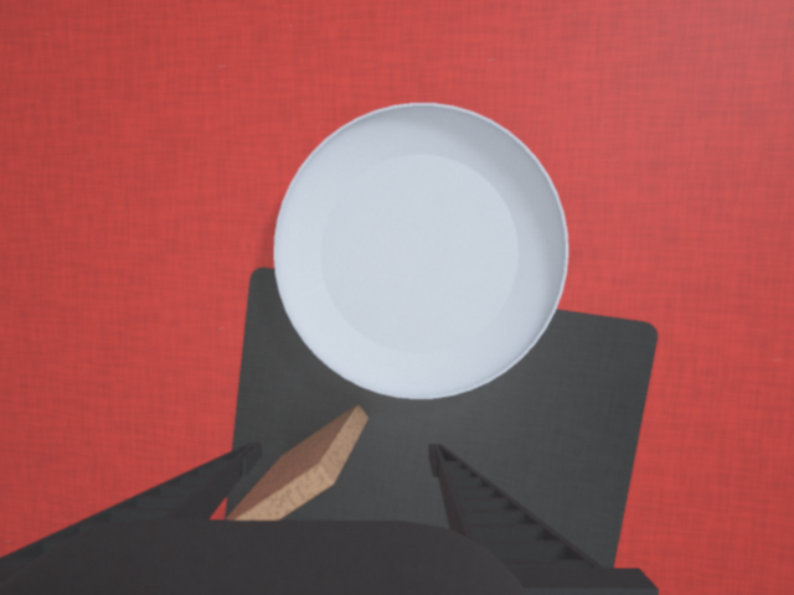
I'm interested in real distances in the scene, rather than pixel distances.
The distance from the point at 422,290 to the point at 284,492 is 13.0 centimetres.
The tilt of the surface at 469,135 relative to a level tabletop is 28 degrees.
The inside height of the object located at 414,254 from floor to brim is 1.4 centimetres.
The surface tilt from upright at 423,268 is 90 degrees.
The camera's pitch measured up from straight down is 8 degrees.
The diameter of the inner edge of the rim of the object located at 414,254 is 16.5 centimetres.
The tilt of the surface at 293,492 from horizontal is 1 degree.
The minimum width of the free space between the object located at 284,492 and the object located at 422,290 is 1.7 centimetres.
